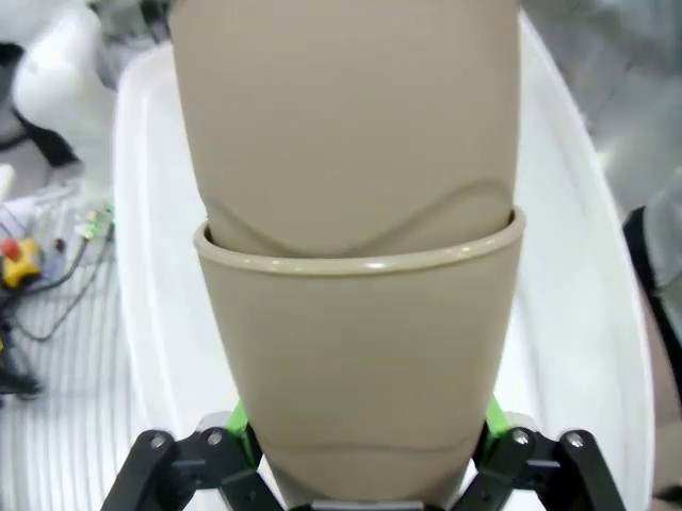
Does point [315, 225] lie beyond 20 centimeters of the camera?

No

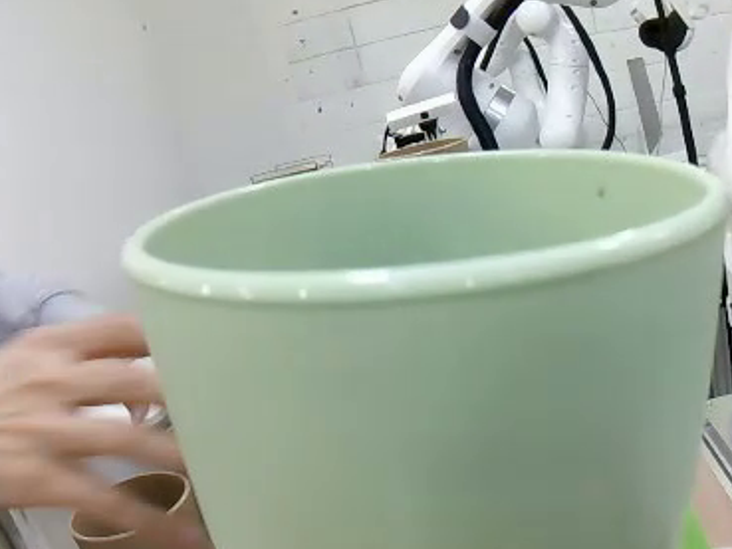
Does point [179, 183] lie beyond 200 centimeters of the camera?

Yes

